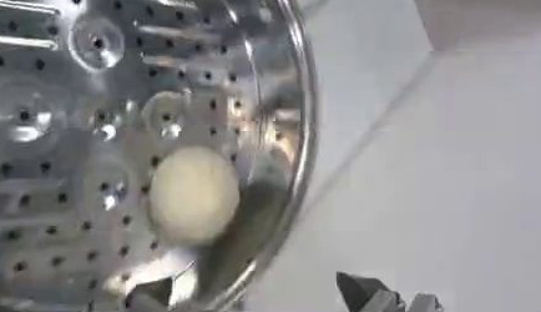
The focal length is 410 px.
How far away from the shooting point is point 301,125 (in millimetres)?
323

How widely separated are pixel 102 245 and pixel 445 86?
588 mm

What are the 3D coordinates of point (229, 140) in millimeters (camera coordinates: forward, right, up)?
(357, -36, 13)

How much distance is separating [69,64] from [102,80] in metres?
0.025

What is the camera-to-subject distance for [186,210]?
0.295m

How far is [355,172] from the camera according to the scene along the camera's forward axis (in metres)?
0.628

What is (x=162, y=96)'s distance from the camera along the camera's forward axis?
1.050 ft

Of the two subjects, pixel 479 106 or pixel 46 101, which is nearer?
pixel 46 101

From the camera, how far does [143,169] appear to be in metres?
0.311

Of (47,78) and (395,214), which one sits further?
(395,214)

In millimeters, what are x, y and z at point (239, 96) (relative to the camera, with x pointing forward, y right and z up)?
(362, -28, 52)

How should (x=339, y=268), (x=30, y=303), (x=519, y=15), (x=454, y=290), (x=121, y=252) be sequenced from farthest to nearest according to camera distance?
(x=519, y=15) → (x=339, y=268) → (x=454, y=290) → (x=121, y=252) → (x=30, y=303)

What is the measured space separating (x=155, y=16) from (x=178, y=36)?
2.3cm

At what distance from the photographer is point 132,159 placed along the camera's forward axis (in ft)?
1.005

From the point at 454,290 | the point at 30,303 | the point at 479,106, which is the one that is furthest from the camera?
the point at 479,106

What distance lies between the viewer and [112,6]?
29.7cm

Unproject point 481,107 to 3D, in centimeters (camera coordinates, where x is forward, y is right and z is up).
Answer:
(59.2, 29.2, 6.5)

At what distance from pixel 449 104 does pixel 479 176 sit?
177 millimetres

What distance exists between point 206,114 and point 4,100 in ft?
0.488

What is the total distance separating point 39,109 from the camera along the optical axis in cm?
26.8

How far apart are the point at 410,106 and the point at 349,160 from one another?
0.139 meters

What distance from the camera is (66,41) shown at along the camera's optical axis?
278 millimetres
